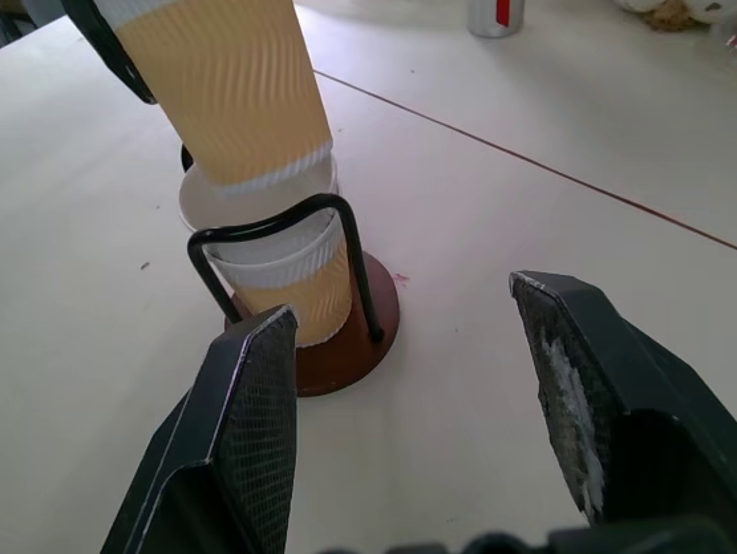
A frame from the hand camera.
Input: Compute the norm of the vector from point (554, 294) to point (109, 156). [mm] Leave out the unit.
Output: 440
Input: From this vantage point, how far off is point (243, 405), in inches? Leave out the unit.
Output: 2.8
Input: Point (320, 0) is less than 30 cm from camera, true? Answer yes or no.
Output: No.
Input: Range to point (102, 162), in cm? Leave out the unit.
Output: 42.7
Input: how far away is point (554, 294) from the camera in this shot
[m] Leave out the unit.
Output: 0.080
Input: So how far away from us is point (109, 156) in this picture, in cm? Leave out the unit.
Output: 43.1
